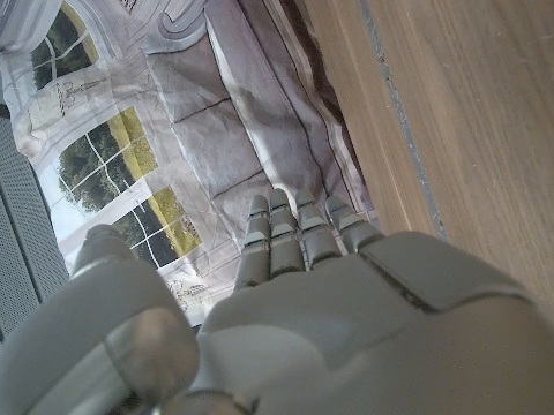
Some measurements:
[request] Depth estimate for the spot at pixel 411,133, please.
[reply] 0.32 m
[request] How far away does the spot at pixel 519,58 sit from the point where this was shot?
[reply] 0.17 m
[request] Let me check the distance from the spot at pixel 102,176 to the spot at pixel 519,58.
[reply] 0.71 m
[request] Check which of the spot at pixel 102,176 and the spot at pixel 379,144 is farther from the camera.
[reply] The spot at pixel 102,176
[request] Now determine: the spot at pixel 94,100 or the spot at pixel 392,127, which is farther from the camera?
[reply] The spot at pixel 94,100
